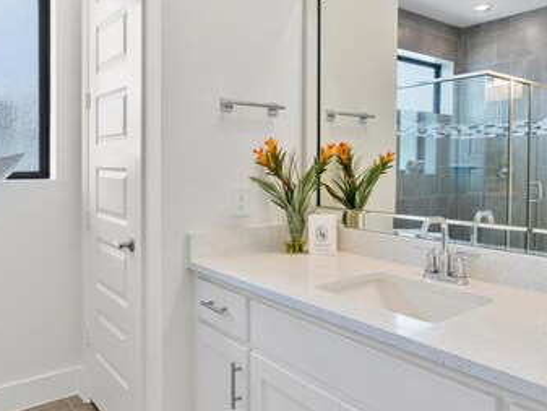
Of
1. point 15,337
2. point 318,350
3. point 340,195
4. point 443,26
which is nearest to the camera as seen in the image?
point 318,350

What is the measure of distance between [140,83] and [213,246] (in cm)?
67

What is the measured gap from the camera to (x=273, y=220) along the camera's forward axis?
6.84 feet

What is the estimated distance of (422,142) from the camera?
174 centimetres

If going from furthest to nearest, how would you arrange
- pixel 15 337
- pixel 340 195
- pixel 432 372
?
pixel 15 337
pixel 340 195
pixel 432 372

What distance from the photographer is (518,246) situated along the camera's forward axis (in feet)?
4.75

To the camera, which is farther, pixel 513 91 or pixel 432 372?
pixel 513 91

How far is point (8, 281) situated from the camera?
2571 mm

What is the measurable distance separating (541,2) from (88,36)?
2056 millimetres

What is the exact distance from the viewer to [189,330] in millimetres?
1905

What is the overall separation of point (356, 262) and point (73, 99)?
68.6 inches

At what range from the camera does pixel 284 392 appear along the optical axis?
4.69 feet

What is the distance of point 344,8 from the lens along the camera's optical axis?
195 cm

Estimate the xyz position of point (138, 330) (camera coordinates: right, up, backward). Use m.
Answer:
(-0.51, -0.48, -2.02)

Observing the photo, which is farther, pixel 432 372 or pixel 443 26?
pixel 443 26

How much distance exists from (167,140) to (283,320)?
78 cm

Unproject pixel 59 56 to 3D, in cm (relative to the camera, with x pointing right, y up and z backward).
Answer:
(-109, 77, -258)

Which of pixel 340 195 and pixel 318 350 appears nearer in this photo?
pixel 318 350

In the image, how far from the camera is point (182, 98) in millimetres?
1806

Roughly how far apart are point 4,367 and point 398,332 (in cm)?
225

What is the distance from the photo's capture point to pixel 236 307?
64.6 inches

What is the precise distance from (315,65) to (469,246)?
3.33 feet

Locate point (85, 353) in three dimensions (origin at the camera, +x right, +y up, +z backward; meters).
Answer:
(-0.96, -0.75, -2.71)
